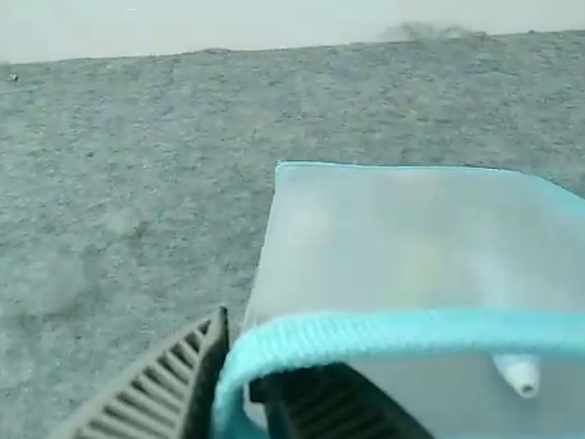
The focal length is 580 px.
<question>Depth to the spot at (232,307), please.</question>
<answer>24.8cm</answer>
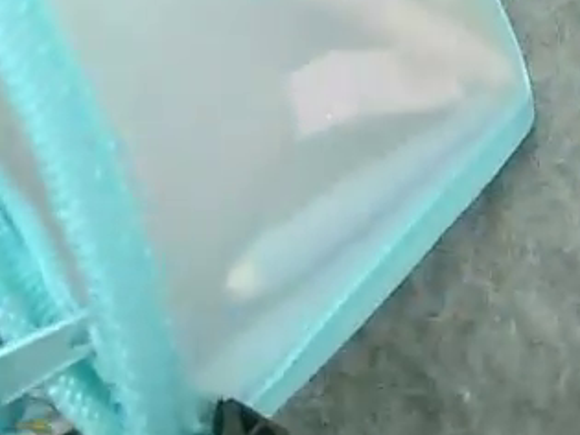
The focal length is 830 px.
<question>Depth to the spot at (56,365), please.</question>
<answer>9.7cm</answer>
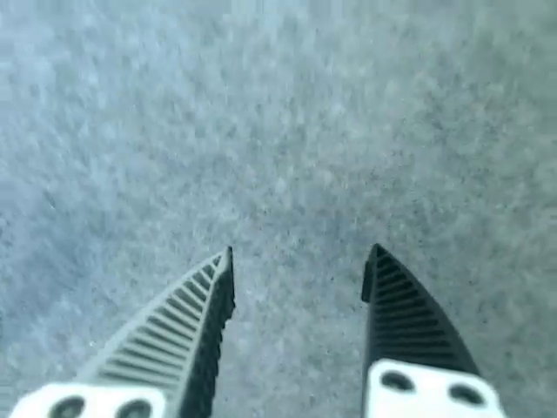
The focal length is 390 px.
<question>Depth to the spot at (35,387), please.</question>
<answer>20.0cm</answer>
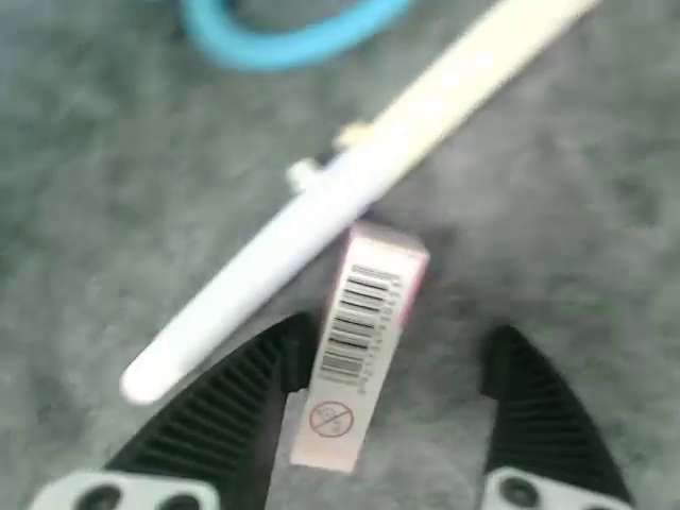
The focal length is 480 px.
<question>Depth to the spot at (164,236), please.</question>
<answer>11.0cm</answer>
